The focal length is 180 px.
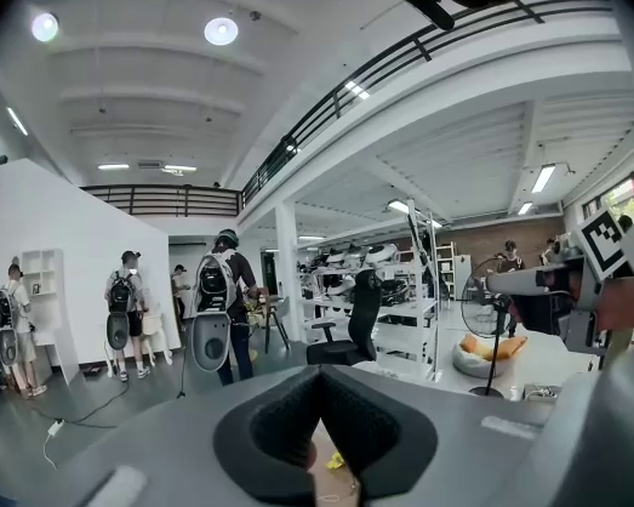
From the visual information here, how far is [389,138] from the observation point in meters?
1.564

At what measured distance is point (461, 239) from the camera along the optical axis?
4.838 meters

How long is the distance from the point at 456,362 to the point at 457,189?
3323 mm

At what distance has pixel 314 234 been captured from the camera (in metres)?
5.975

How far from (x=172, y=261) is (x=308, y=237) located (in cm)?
402.0

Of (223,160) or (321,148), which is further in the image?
(223,160)

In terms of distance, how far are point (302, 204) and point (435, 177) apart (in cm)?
262.0

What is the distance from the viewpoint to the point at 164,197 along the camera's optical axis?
375.7 centimetres

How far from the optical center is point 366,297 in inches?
59.22

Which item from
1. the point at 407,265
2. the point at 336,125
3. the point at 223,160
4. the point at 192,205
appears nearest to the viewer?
the point at 407,265

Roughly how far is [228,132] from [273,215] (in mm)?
3932

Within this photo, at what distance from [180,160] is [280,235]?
636.0cm

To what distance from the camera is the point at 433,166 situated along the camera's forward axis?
249.0 centimetres

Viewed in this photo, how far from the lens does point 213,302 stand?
1346mm

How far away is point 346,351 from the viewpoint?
114.5cm

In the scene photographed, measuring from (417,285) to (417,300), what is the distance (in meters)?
0.128

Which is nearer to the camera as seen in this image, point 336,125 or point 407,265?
point 407,265

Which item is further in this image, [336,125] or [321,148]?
[321,148]

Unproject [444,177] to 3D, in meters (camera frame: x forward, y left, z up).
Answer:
(2.789, -2.236, 1.402)

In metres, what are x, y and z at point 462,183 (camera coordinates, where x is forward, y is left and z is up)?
(2.946, -2.808, 1.436)

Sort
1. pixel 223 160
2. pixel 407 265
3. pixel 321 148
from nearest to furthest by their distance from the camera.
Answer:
pixel 407 265, pixel 321 148, pixel 223 160

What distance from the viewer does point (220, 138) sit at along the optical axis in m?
5.352

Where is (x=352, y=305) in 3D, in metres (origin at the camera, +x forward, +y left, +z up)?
(2.049, -0.411, -0.598)
